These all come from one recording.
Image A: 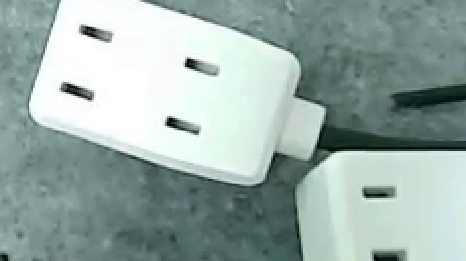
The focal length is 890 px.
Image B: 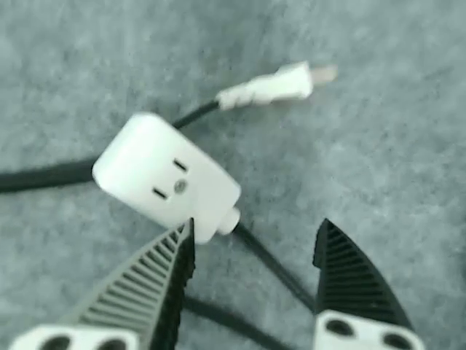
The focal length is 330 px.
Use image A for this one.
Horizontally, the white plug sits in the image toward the left.
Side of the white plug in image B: left.
